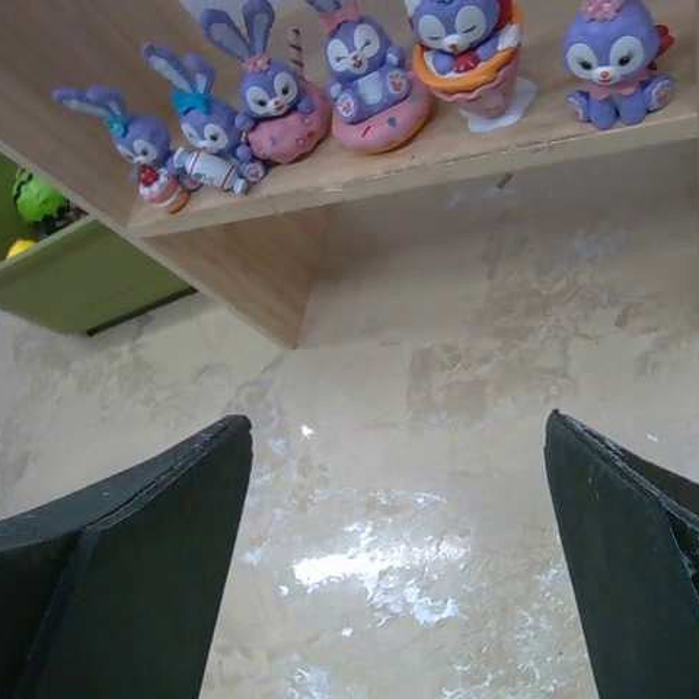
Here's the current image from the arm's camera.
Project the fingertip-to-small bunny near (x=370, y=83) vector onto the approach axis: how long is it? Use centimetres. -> 22 centimeters
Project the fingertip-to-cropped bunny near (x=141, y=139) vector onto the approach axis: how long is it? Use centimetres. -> 25 centimeters
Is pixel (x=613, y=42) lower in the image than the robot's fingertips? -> no
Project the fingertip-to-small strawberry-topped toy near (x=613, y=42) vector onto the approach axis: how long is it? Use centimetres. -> 15 centimeters
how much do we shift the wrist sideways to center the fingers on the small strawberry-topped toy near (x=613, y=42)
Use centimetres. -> right: 8 centimeters
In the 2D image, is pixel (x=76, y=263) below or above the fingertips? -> above
